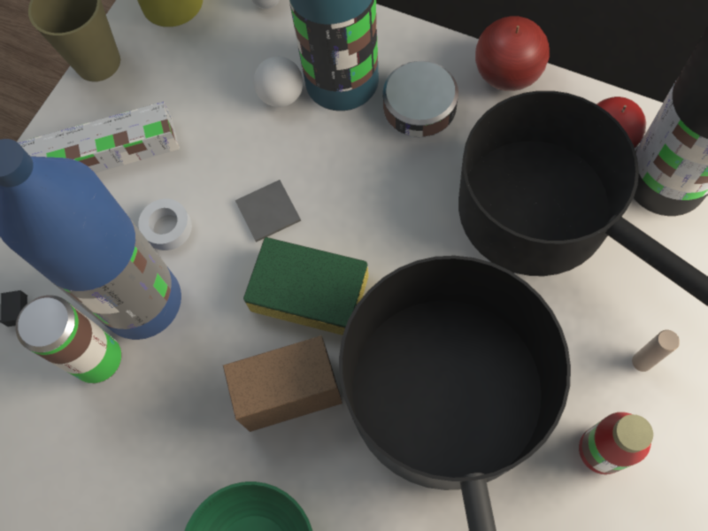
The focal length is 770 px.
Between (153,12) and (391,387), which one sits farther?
(153,12)

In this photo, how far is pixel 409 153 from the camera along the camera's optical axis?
87.1cm

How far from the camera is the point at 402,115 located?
33.45 inches

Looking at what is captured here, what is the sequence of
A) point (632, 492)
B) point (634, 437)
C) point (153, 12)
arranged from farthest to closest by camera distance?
1. point (153, 12)
2. point (632, 492)
3. point (634, 437)

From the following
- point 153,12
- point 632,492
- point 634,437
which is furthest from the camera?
point 153,12

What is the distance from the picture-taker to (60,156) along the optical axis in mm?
850

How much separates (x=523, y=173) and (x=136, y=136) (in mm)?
432

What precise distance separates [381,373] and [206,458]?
194 mm

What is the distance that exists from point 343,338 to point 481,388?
0.173 m

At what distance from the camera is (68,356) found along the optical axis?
2.292ft

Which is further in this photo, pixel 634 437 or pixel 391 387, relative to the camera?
pixel 391 387

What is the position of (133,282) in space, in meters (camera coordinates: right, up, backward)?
(-0.200, -0.016, -0.695)

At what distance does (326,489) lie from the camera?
0.742m

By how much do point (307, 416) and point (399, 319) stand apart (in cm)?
13.7

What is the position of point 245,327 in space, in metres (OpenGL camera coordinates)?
(-0.114, -0.066, -0.806)

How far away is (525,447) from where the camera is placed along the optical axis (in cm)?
74.3

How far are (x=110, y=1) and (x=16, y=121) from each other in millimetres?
400

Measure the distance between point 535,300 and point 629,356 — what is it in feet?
0.505

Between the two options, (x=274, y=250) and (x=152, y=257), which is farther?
(x=274, y=250)

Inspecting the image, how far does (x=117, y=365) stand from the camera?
78.9 cm

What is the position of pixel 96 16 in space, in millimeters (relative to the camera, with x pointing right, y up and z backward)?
(-282, 273, -841)

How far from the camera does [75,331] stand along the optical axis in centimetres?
68.4

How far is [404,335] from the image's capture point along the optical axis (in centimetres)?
79.0
